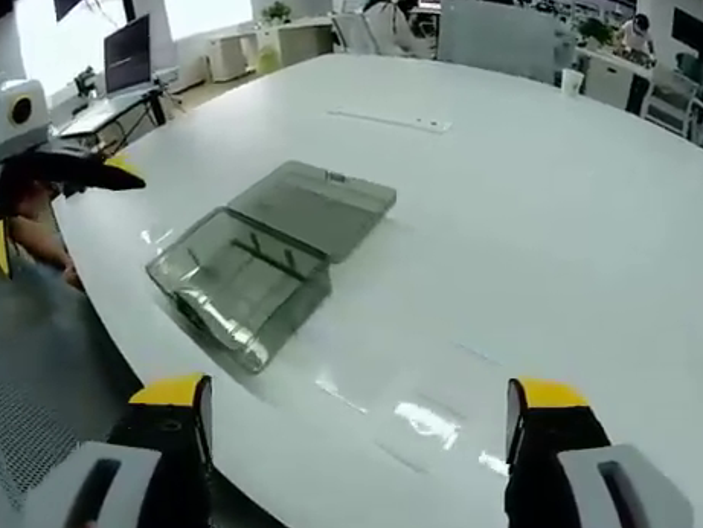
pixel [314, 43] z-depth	3.512 m.
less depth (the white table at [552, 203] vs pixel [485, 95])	The white table at [552, 203].
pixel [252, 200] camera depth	0.369 m.
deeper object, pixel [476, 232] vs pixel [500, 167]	Pixel [500, 167].
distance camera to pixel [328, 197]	0.382 m.
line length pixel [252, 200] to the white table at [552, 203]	0.394 m.
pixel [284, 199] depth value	0.375 m.
